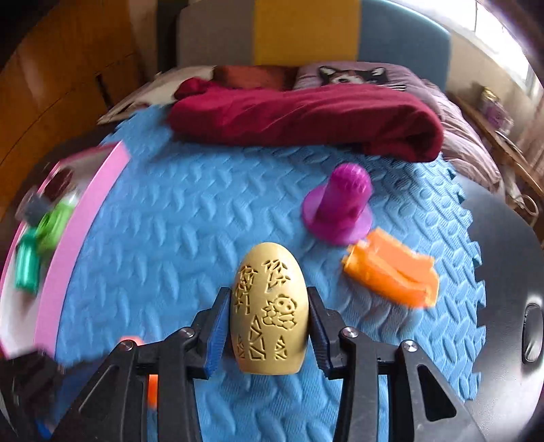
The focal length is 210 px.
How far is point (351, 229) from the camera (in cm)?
14.3
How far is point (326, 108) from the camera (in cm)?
16.4
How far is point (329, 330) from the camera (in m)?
0.08
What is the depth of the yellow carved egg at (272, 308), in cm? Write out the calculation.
Real span: about 3.9 cm
Endpoints: (230, 307), (308, 310)
Apparent span = sqrt((308 - 230)^2 + (310 - 307)^2) = 78 px
Distance from the camera = focal length * real span / apparent span = 210 * 3.9 / 78 = 10.5 cm
